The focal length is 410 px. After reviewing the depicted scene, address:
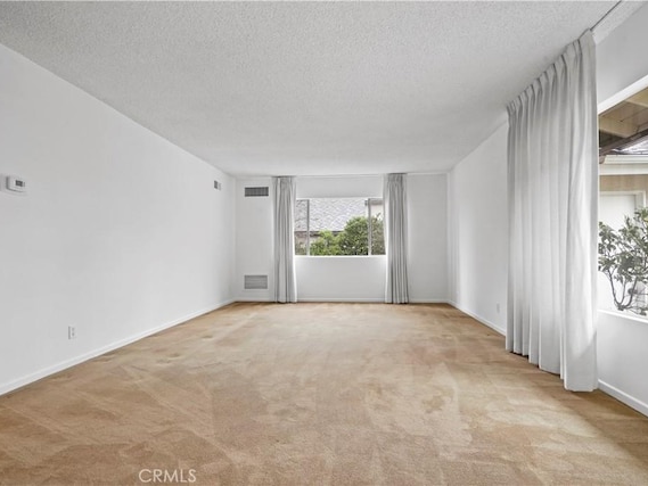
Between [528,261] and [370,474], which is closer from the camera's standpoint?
[370,474]

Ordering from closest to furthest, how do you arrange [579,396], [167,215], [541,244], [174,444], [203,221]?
[174,444] → [579,396] → [541,244] → [167,215] → [203,221]

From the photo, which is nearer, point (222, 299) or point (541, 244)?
point (541, 244)

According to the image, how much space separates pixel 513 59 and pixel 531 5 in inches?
29.8

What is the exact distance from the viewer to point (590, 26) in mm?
2733

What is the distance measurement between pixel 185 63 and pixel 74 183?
1571mm

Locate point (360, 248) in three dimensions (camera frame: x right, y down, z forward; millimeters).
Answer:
(744, 116, 8282)

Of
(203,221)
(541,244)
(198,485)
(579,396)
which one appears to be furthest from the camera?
(203,221)

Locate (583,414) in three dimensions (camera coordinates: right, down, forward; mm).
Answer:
(1584, 1049, 2479)

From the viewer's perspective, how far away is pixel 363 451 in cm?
205

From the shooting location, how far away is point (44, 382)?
3173mm

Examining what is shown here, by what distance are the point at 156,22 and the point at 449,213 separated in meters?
6.37

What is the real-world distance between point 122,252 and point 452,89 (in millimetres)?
3817

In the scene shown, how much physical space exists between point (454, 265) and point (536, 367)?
4.14m

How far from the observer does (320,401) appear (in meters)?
2.75

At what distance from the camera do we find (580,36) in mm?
2852

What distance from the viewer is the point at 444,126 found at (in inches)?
196

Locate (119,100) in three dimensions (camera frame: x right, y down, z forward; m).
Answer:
(-2.06, -1.43, 4.08)

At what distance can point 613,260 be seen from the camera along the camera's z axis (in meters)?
2.95

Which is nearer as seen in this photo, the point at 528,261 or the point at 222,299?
the point at 528,261

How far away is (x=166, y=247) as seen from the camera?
5.50 m

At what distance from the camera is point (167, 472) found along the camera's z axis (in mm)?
1860

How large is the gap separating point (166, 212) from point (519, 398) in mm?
4671
